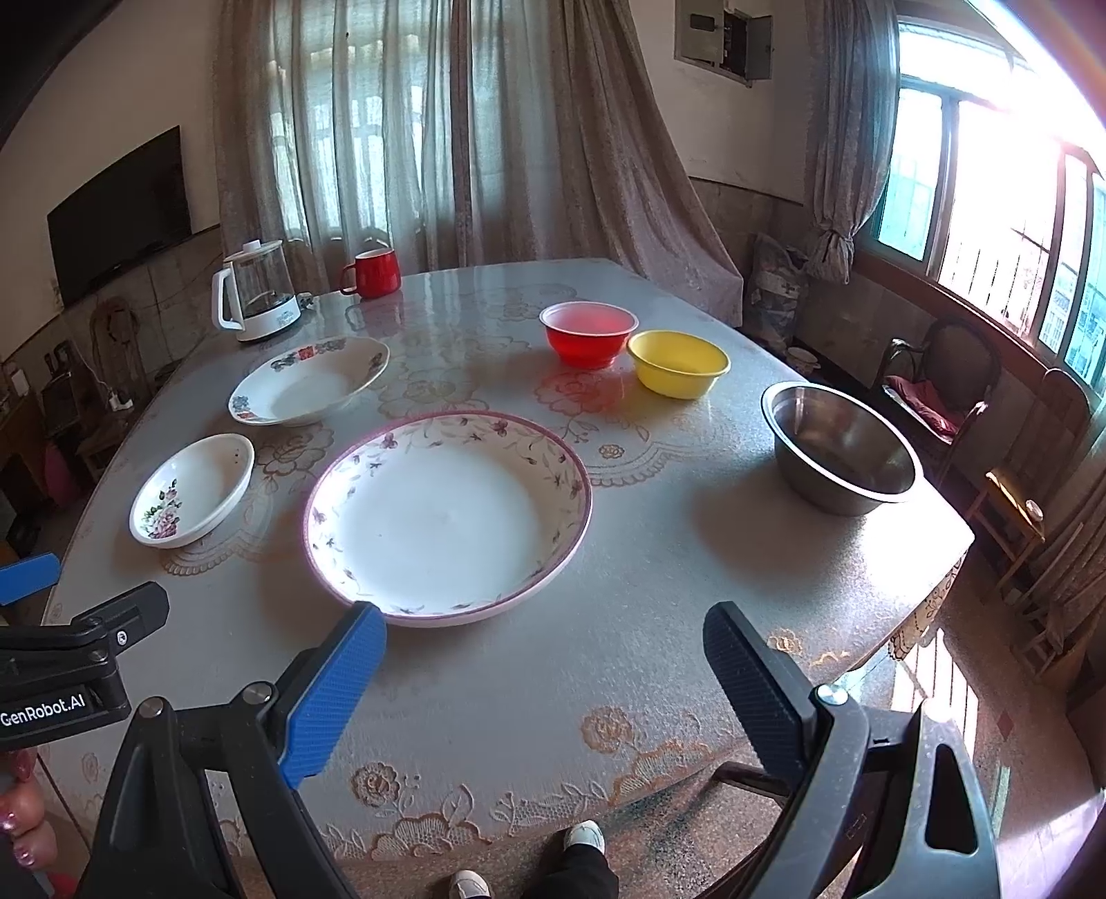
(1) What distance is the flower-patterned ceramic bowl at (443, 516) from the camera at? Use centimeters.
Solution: 30.1 cm or so.
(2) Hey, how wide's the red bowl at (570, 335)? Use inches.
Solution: That'd be about 3.5 in.
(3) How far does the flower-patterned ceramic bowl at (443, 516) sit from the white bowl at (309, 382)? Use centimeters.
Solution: Close to 30.8 cm.
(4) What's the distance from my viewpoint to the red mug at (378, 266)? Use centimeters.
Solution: Around 68.0 cm.
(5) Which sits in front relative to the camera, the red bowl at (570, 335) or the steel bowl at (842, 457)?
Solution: Closer: the steel bowl
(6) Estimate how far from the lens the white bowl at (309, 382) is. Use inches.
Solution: 18.1 in or so.
